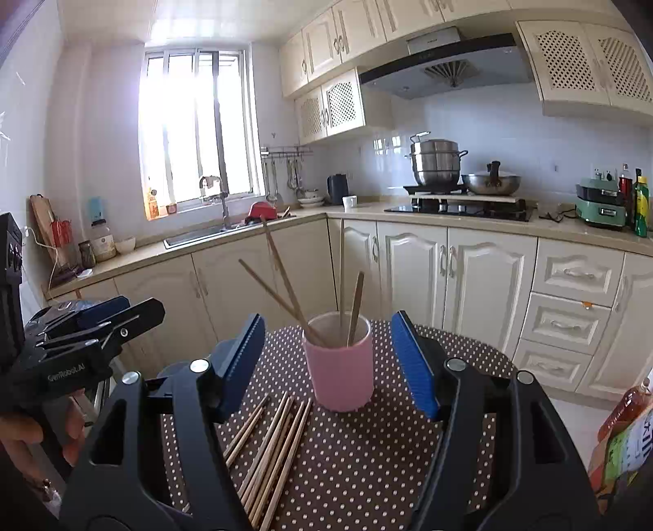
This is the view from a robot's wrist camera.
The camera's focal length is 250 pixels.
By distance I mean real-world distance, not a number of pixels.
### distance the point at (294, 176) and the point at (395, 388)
about 2.09 m

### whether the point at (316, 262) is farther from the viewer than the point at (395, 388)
yes

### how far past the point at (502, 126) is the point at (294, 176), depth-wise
about 1.08 m

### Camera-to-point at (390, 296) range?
about 1.46 m

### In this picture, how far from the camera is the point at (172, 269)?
about 1.09 m

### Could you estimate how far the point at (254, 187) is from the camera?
about 2.01 m

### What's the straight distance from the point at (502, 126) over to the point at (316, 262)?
about 1.53 m

